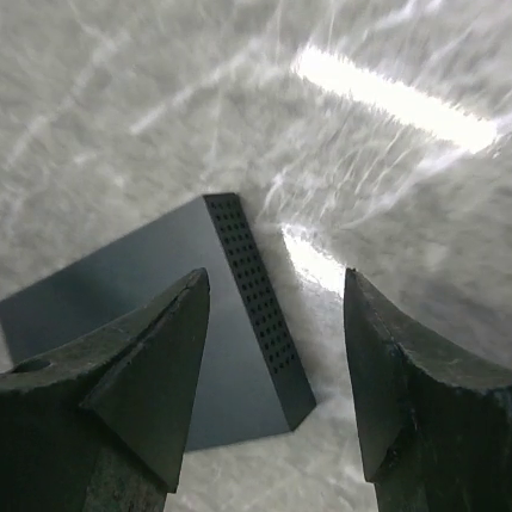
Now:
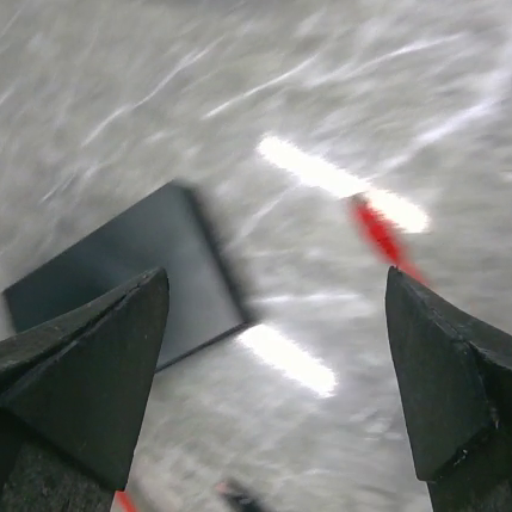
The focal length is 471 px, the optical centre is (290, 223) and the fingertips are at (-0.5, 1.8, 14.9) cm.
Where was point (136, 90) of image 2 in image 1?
[52, 92]
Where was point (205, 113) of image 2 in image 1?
[134, 125]
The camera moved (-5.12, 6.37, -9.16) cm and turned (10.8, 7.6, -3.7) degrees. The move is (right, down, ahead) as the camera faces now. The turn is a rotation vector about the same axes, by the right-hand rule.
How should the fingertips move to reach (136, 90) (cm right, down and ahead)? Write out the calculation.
Same point in image 1: (52, 92)
Lens distortion: small
With the camera's turn undone = (52, 92) rotated by (-10.8, -7.6, 3.7) degrees = (-15, 160)
Parallax in x = -15 - 136 = -151 px
Pixels from centre = -15 - 290 = -305 px
Depth = (focal length × move right - pixels from centre × move ahead) / parallax = (471 × (-5.12) - (-305) × (-9.16)) / (-151) = (-2411.52 - 2793.8) / (-151) = -5205.32 / (-151) = 34.5 cm
Right of the camera = (x - centre x) × depth / focal length = (136 - 290) × 34.5 / 471 = -11.3 cm
Down from the camera = (y - centre y) × depth / focal length = (90 - 223) × 34.5 / 471 = -9.7 cm
Offset = (right, down, depth) - fingertips = (-11.3, -9.7, 34.5) - (-0.5, 1.8, 14.9) = (-10.8, -11.5, 19.6) cm
Would closing now pinch that exact spot? no
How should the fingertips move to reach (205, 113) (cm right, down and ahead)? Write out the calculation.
Same point in image 1: (134, 125)
Lens distortion: small
With the camera's turn undone = (134, 125) rotated by (-10.8, -7.6, 3.7) degrees = (70, 200)
Parallax in x = 70 - 205 = -135 px
Pixels from centre = 70 - 290 = -220 px
Depth = (focal length × move right - pixels from centre × move ahead) / parallax = (471 × (-5.12) - (-220) × (-9.16)) / (-135) = (-2411.52 - 2015.2) / (-135) = -4426.72 / (-135) = 32.8 cm
Right of the camera = (x - centre x) × depth / focal length = (205 - 290) × 32.8 / 471 = -5.9 cm
Down from the camera = (y - centre y) × depth / focal length = (113 - 223) × 32.8 / 471 = -7.7 cm
Offset = (right, down, depth) - fingertips = (-5.9, -7.7, 32.8) - (-0.5, 1.8, 14.9) = (-5.4, -9.5, 17.9) cm
Would closing now pinch that exact spot? no
